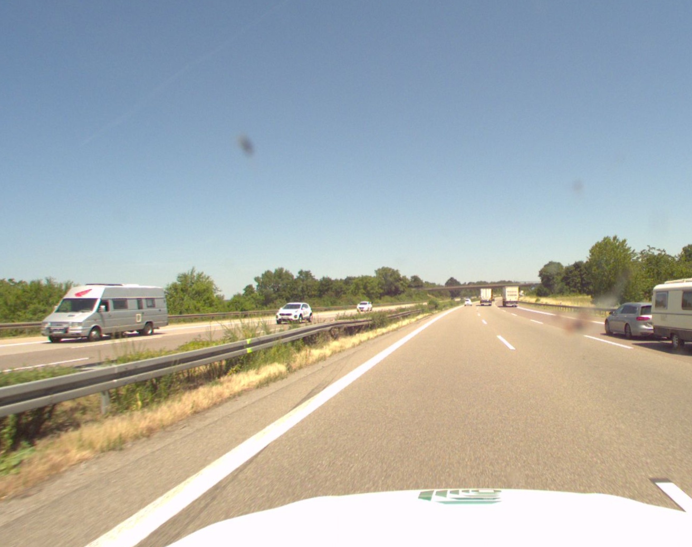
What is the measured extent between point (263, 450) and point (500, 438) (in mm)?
2492

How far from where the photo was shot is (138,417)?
24.2 ft

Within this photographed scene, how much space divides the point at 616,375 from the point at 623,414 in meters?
3.60

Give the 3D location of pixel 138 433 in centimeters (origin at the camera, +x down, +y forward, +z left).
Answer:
(192, 674, 238)

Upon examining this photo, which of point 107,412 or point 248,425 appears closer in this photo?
point 248,425

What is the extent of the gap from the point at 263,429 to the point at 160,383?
313cm

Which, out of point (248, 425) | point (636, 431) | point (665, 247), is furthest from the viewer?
point (665, 247)

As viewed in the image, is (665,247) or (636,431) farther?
(665,247)

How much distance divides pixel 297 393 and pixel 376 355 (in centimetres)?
606

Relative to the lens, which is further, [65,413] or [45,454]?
[65,413]

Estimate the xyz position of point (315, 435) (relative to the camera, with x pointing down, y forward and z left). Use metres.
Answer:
(1.82, 5.95, 0.30)

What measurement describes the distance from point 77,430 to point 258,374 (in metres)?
5.08

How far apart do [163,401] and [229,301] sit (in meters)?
56.1

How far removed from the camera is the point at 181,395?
9.07 metres

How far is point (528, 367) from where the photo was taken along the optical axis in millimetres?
10909

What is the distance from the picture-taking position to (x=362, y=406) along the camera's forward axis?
295 inches

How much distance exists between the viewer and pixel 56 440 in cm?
626

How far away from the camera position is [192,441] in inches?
239

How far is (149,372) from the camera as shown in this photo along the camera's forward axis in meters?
8.53

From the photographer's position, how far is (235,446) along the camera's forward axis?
227 inches

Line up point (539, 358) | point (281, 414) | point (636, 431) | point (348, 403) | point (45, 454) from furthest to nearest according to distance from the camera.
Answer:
point (539, 358) > point (348, 403) > point (281, 414) > point (45, 454) > point (636, 431)

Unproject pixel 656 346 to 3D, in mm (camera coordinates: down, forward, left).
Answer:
(2283, 14533, -9857)

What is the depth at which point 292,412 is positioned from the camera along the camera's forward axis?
7338mm
